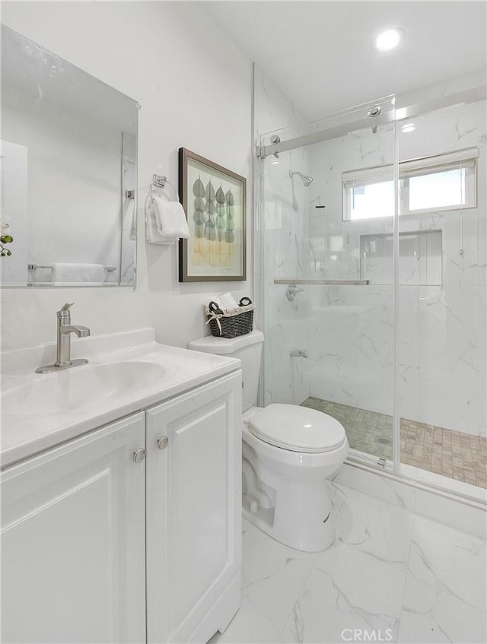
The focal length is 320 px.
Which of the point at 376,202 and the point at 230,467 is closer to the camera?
the point at 230,467

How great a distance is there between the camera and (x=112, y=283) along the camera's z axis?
1207 millimetres

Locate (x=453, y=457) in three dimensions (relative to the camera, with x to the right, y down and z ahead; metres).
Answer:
(1.25, 0.80, 1.93)

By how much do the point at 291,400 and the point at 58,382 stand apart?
1595 mm

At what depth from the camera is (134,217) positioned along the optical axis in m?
1.27

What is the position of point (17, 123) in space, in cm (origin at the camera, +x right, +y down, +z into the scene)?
(-66, -58, 94)

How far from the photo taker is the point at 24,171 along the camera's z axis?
3.16 feet

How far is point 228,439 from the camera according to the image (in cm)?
103

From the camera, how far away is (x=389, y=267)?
5.85ft

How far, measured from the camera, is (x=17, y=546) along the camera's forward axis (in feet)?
1.75

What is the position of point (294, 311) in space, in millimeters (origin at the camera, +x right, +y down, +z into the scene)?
(341, -72, 2186)

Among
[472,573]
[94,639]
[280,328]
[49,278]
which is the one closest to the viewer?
[94,639]

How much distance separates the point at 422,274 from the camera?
7.60ft

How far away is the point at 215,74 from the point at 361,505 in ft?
7.78

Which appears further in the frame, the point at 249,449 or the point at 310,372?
the point at 310,372

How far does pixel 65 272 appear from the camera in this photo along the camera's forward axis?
1069mm

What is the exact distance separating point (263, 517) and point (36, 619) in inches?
46.3

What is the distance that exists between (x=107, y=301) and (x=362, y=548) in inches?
58.6

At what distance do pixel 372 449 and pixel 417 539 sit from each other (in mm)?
465

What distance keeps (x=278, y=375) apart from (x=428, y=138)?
1.95 m

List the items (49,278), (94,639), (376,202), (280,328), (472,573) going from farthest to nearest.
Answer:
(280,328), (376,202), (472,573), (49,278), (94,639)

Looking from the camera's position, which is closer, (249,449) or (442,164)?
(249,449)

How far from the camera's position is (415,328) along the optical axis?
2.37 meters
